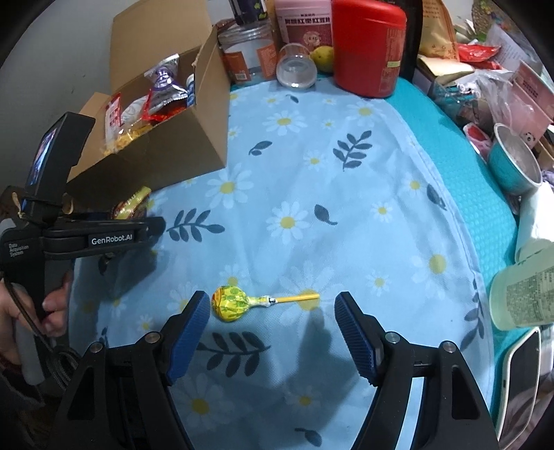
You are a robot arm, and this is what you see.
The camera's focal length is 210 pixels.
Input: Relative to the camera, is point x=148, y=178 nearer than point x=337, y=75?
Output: yes
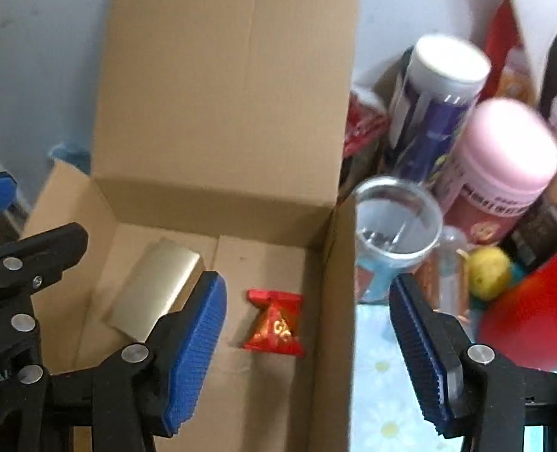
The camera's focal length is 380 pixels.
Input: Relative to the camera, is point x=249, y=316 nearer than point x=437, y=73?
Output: no
